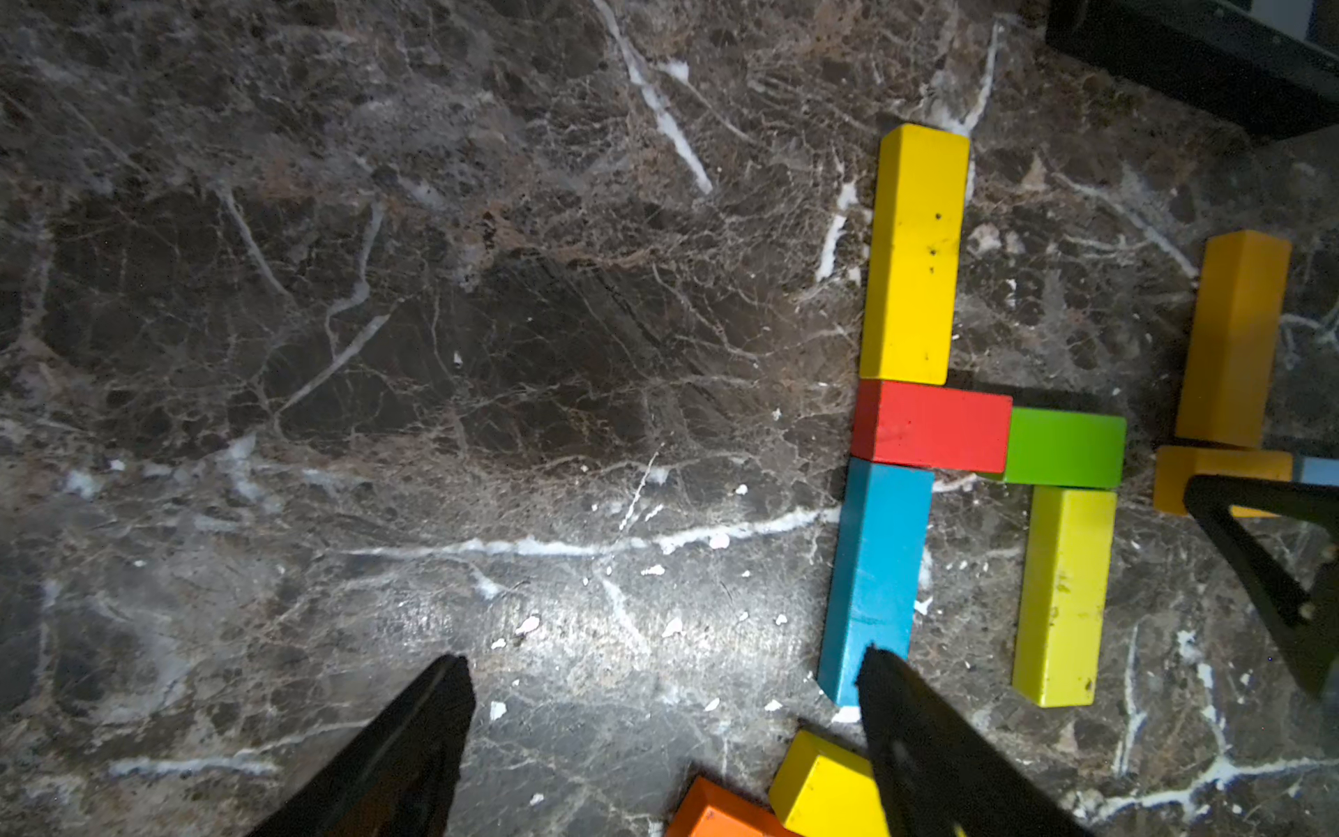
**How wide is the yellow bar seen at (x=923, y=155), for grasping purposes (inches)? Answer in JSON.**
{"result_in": 1.3}

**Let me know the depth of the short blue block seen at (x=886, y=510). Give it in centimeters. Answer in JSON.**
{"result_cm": 18.0}

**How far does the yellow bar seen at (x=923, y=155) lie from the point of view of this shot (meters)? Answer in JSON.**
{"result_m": 0.177}

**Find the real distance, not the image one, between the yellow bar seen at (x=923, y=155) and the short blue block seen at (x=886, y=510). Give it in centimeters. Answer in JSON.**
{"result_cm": 12.6}

